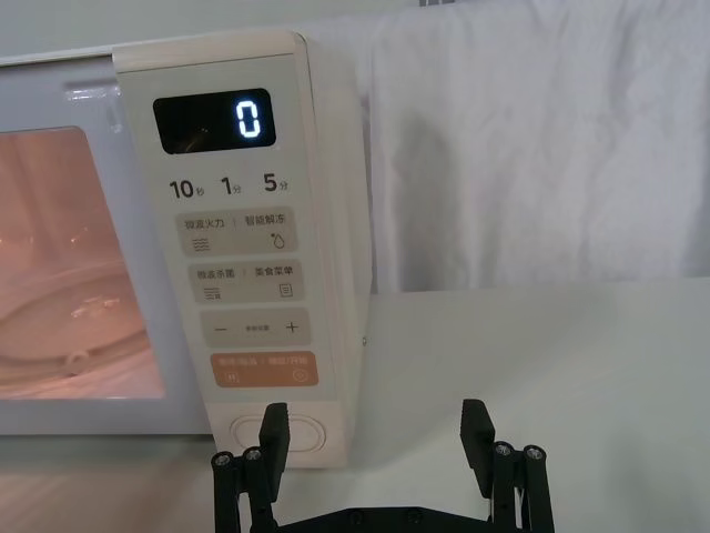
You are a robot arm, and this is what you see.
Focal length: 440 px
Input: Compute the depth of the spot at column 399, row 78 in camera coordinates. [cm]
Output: 49.5 centimeters.
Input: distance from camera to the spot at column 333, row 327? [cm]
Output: 23.2 centimeters.
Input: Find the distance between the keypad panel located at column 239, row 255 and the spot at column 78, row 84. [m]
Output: 0.101 meters.
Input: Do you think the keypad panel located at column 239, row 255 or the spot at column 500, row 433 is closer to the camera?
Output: The keypad panel located at column 239, row 255.
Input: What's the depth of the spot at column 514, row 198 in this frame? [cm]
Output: 53.9 centimeters.
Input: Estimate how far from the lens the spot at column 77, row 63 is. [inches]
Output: 7.3 inches.
